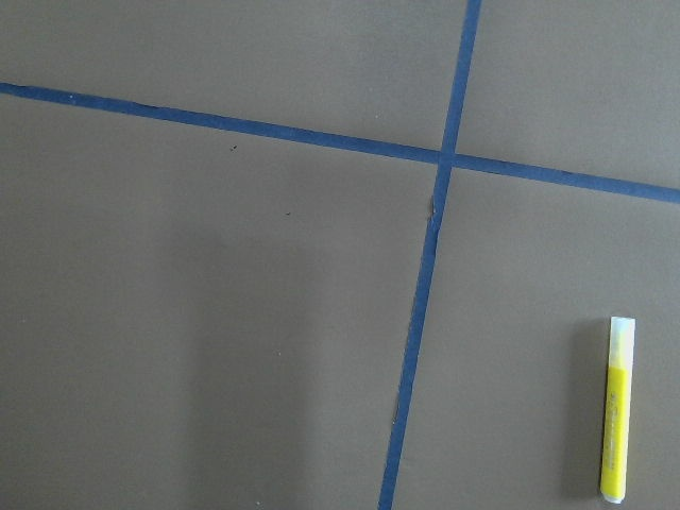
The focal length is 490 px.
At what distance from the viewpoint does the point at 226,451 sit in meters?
0.373

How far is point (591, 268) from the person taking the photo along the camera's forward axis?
362 mm

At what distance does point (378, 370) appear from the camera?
1.209 ft

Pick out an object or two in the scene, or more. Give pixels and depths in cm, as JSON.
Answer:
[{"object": "yellow pen", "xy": [616, 423], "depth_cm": 35.6}]

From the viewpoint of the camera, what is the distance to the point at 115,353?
0.377 metres

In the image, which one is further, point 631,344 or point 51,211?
point 51,211

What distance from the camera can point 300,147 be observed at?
37.1 cm

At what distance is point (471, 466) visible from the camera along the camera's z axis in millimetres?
366

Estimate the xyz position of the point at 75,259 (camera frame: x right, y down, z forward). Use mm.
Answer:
(-204, 5, 378)

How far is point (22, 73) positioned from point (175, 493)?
345 mm

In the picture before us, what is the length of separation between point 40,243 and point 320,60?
257 mm

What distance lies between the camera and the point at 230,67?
0.373 metres

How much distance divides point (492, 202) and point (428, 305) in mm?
90

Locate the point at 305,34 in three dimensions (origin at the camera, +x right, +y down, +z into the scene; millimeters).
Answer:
(-27, -165, 371)

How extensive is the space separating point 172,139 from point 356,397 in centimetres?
24.1

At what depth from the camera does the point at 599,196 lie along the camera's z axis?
0.362 metres
